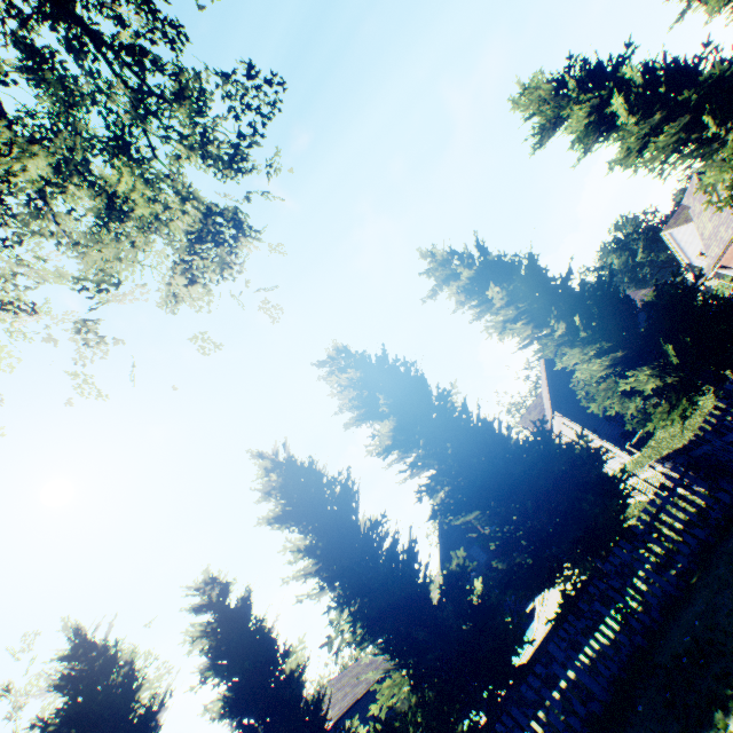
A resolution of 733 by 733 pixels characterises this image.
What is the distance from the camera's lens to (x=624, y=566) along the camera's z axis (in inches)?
308

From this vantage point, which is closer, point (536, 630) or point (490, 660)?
point (490, 660)

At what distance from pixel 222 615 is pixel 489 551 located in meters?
29.2

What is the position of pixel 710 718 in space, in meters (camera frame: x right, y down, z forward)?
(4.34, 4.44, 4.62)

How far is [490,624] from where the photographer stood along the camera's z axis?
33.1ft

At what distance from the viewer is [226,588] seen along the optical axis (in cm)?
1409

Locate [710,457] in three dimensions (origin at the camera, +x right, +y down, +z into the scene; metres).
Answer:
(7.26, 1.92, 7.73)

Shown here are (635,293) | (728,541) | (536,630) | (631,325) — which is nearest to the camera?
(728,541)

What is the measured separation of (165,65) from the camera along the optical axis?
5316 mm

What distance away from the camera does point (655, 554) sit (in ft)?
25.3

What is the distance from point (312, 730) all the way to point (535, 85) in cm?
2713

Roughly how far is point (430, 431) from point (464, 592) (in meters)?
4.86

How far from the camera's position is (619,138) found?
14.9m

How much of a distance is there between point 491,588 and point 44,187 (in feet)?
50.4

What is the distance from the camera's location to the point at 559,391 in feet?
112

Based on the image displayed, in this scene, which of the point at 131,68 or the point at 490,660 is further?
the point at 490,660

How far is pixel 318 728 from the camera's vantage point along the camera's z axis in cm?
1084

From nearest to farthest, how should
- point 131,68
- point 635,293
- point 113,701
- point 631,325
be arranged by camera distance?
point 131,68 < point 631,325 < point 113,701 < point 635,293

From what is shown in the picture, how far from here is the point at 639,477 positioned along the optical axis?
41.5 ft

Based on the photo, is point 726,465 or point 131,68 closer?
point 131,68

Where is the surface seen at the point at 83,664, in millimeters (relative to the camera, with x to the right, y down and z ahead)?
(-11173, 11759, 14445)

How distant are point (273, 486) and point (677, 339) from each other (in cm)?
1462

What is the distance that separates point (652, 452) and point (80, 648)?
2998 centimetres
